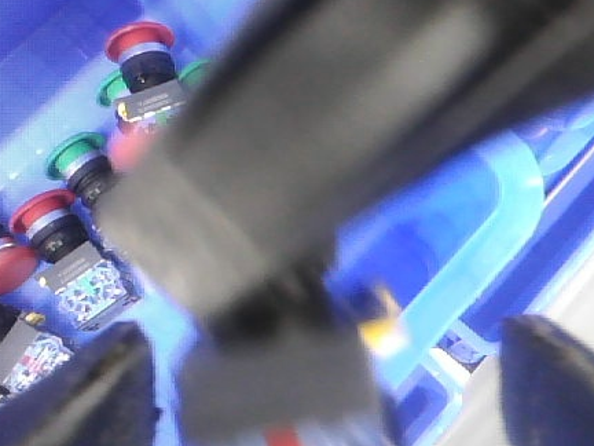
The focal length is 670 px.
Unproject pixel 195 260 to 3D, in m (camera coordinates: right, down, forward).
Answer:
(-0.015, 0.006, 0.102)

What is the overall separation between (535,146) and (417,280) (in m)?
0.097

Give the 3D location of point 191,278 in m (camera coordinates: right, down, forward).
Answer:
(-0.016, 0.009, 0.106)

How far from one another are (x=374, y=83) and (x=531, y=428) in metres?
0.060

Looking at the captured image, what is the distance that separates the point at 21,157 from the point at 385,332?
13.20 inches

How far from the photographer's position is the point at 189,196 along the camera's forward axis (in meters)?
0.097

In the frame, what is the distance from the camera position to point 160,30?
1.235 feet

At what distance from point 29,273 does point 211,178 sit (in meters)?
0.336

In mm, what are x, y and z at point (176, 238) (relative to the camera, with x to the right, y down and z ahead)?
(-18, 2, 100)

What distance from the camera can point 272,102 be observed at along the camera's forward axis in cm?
9.1

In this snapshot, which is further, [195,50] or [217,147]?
[195,50]

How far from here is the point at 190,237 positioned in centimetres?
9.9

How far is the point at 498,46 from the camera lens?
81 millimetres

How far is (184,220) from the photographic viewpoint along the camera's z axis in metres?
0.098

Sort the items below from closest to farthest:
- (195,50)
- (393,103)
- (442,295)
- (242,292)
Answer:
(393,103)
(242,292)
(442,295)
(195,50)

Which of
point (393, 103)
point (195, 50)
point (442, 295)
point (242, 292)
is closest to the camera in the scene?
point (393, 103)

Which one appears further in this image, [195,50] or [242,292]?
[195,50]

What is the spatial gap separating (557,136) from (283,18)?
27.4 cm

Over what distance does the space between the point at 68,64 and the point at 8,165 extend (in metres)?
0.075

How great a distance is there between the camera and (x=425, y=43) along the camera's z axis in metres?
0.084

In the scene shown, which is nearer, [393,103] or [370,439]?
[393,103]

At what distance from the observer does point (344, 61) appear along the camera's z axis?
87mm

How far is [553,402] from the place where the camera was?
0.099 m
